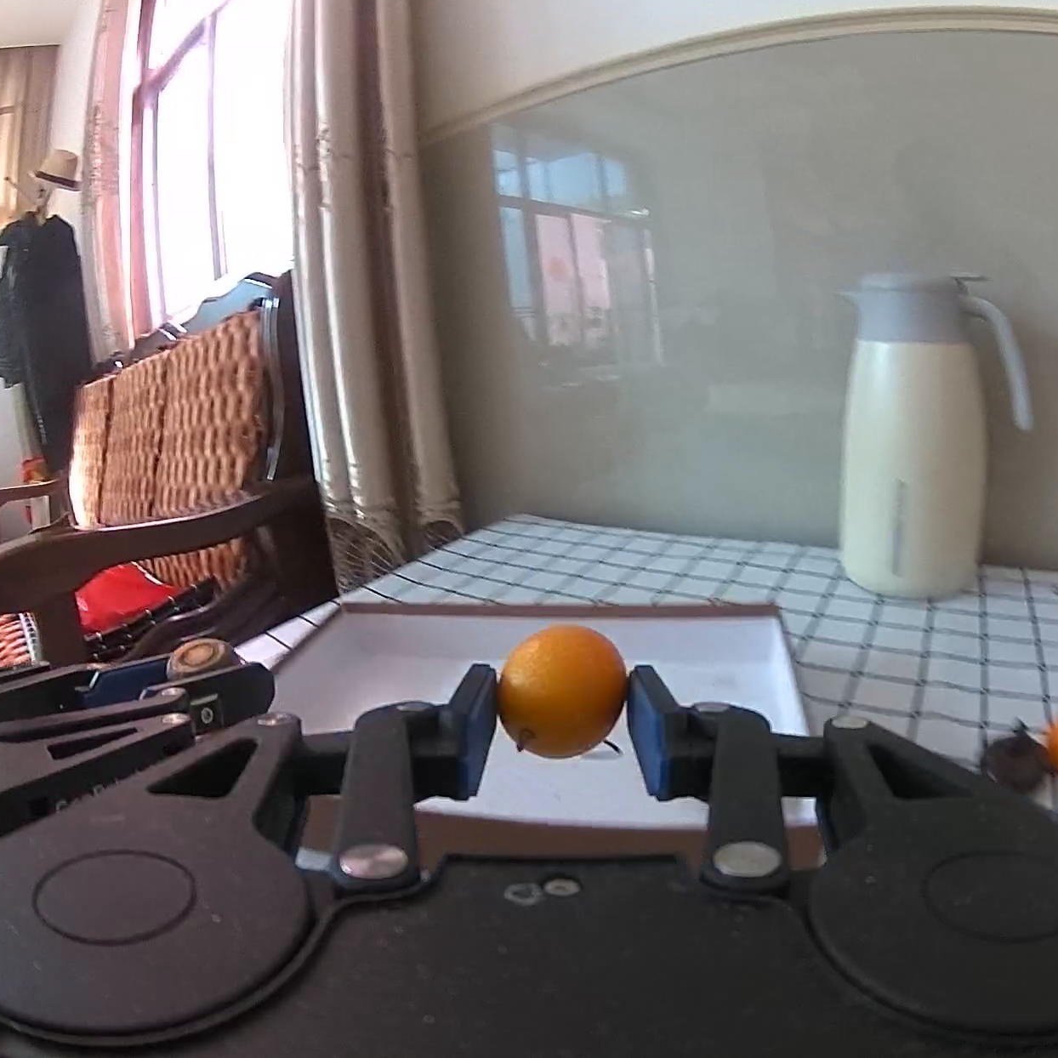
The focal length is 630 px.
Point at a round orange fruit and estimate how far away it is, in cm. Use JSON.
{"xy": [564, 691], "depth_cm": 13.0}
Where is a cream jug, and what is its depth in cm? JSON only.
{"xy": [915, 455], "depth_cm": 44.9}
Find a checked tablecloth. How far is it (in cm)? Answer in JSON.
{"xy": [962, 634], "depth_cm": 42.0}
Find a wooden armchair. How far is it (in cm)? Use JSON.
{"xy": [179, 480], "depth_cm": 105.8}
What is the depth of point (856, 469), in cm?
49.7
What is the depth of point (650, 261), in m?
0.66
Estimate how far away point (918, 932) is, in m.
0.04
